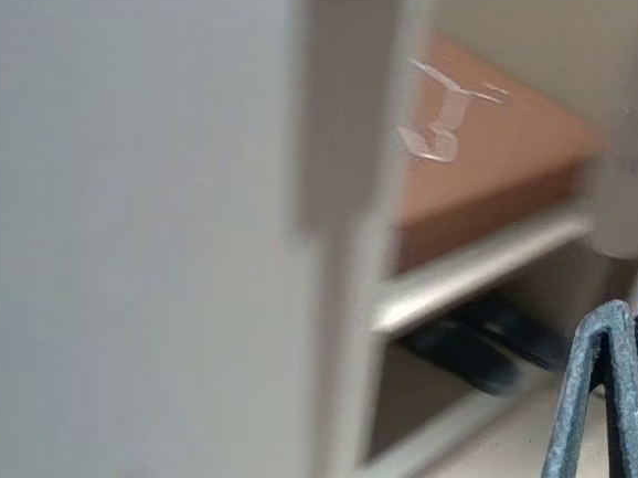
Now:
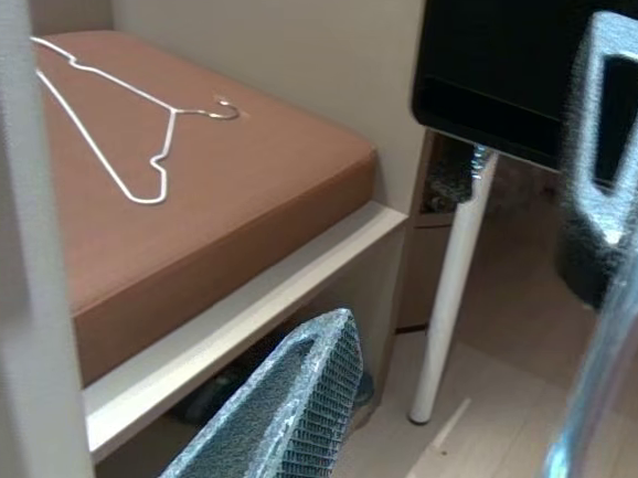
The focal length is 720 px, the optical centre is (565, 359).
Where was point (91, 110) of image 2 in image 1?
hidden
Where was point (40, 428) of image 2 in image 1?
[361, 292]
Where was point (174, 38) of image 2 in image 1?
[471, 34]
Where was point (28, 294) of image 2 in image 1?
[381, 190]
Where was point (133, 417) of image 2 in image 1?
[399, 318]
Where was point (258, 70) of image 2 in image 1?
[533, 66]
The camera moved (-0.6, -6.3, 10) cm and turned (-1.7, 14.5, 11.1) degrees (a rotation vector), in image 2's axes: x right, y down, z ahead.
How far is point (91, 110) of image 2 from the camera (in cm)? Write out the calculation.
In image 1: hidden, so can't triangulate
Estimated depth ≈ 85.2 cm
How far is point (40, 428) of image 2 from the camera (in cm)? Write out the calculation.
In image 1: (361, 292)
Lens distortion: small
Corrected for the turn = (361, 292) rotated by (1.7, -14.5, -11.1) degrees = (131, 326)
Parallax in y = 326 − 428 = -102 px
Pixels from centre = 326 − 359 = -33 px
Depth = (focal length × move down − pixels from centre × move ahead) ÷ parallax = (720 × (-6.3) − (-33) × 10) ÷ (-102) = (-4536 − (-330)) ÷ (-102) = -4206 ÷ (-102) = 41.2 cm
